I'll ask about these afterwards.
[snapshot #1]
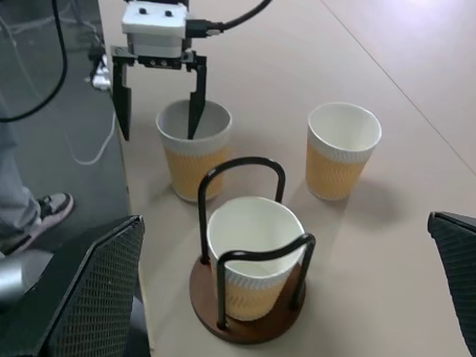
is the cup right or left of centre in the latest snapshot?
Right.
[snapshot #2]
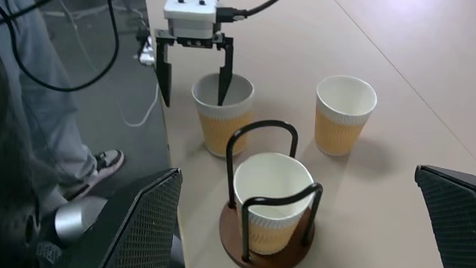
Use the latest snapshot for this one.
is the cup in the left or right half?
Right.
